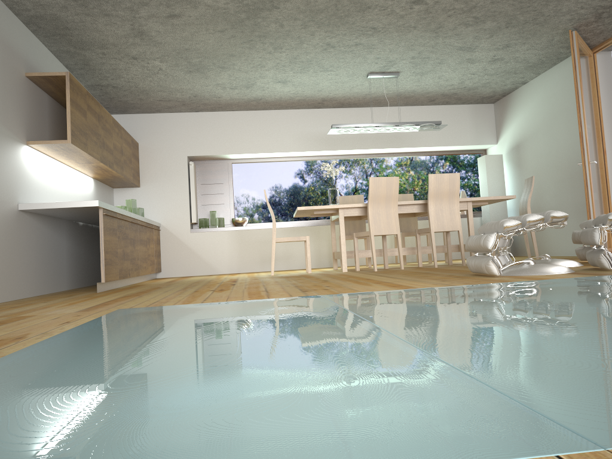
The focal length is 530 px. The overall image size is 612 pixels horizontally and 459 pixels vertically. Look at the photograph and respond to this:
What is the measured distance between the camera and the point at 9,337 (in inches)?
76.8

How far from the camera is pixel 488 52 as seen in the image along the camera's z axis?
6209mm

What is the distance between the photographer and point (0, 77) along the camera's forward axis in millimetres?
4265

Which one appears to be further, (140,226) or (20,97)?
(140,226)

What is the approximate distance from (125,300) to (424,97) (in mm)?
5764

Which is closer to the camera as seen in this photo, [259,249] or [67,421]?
[67,421]

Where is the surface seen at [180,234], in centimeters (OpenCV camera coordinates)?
(-185, 31, 782)

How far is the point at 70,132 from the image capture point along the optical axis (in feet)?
15.6

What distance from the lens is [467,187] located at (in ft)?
28.9

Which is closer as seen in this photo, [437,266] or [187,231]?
[437,266]

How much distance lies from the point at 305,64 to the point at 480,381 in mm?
5675

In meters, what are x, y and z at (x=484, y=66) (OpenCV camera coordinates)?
(2.25, -1.86, 6.69)

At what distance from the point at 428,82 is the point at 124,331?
243 inches

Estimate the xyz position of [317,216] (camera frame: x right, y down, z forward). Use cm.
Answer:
(14, 3, 677)

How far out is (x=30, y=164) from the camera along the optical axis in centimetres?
478

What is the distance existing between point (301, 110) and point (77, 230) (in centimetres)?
377

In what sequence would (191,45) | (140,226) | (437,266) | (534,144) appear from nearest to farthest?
(191,45)
(437,266)
(140,226)
(534,144)

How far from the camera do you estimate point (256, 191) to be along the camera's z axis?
8.42m

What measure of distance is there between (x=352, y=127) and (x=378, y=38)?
1252 mm

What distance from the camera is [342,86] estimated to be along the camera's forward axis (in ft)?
23.5

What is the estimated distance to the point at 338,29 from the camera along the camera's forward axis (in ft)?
17.4

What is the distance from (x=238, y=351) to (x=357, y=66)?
5.53 m

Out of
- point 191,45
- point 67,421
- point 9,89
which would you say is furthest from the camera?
point 191,45
